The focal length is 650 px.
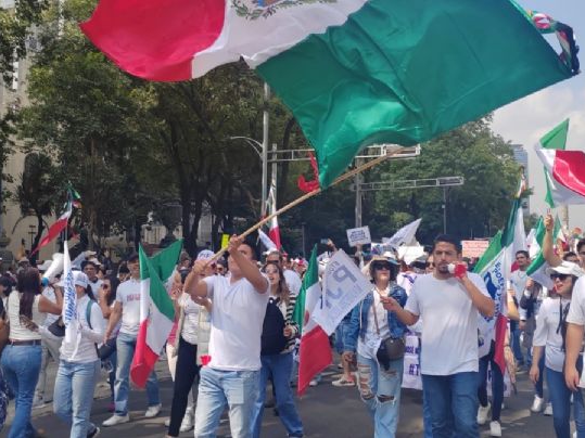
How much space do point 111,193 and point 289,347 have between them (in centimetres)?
1911

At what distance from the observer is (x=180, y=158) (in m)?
26.5

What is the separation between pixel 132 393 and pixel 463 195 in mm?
45805

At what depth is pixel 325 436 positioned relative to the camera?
671 cm

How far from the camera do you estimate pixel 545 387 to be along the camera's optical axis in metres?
8.93

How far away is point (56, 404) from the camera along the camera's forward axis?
5835 millimetres

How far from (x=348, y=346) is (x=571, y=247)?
939 cm

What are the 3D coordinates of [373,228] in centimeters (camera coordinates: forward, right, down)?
(4966, 621, 70)

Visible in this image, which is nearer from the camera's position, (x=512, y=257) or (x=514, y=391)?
(x=512, y=257)

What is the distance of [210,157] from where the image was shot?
26.6 metres

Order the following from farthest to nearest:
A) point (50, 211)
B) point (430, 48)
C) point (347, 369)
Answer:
point (50, 211) > point (347, 369) > point (430, 48)

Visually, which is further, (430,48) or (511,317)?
(511,317)

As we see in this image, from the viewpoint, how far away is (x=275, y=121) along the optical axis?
2779 cm

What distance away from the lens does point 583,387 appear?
4123 millimetres

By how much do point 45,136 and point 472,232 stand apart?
45013 millimetres

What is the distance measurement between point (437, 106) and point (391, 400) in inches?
97.6

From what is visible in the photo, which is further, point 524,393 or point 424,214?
point 424,214

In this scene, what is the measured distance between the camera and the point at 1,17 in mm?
16749

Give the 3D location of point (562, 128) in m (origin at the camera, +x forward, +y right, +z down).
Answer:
(7.10, 2.98, -1.00)

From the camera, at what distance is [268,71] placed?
478 centimetres

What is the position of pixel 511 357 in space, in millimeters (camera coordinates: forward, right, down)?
(6810, 2309, 1458)

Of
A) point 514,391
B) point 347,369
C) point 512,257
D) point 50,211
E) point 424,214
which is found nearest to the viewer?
point 347,369

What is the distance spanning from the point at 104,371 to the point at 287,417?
4876 millimetres
